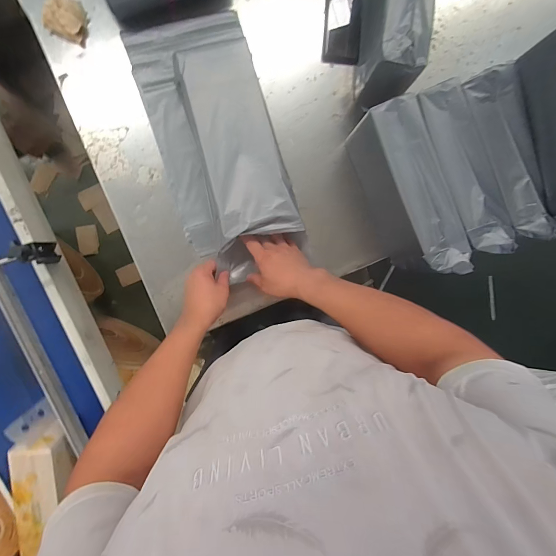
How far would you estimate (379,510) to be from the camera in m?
0.18

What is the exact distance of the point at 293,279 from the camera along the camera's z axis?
21.80 inches

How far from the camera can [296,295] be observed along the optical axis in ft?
1.80

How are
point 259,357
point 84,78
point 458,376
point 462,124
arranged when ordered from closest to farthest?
point 458,376 < point 259,357 < point 462,124 < point 84,78

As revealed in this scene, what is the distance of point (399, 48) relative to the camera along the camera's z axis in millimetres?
541

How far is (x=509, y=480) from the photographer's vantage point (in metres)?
0.19

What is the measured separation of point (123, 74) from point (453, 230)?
69.4 cm

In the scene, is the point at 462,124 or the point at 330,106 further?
the point at 330,106

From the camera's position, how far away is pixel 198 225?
25.26 inches

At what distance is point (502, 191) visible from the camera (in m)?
0.58

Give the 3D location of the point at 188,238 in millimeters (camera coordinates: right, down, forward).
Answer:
(-182, -80, 643)

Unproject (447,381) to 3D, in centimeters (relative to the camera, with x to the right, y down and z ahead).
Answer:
(17.5, 10.7, 32.7)

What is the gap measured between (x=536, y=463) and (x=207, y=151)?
572 mm

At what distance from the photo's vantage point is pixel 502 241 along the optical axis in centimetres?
55.5

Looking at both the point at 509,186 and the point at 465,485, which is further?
the point at 509,186

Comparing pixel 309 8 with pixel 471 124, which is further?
pixel 309 8

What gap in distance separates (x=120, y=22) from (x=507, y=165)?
77.6cm

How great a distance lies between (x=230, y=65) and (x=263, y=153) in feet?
0.56

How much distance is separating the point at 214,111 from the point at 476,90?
0.47 m

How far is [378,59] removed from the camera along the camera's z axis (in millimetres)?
573

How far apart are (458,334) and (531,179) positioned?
1.344 feet

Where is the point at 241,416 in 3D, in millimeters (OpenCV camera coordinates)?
(-34, 127, 293)

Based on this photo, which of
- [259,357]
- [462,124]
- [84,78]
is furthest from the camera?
[84,78]
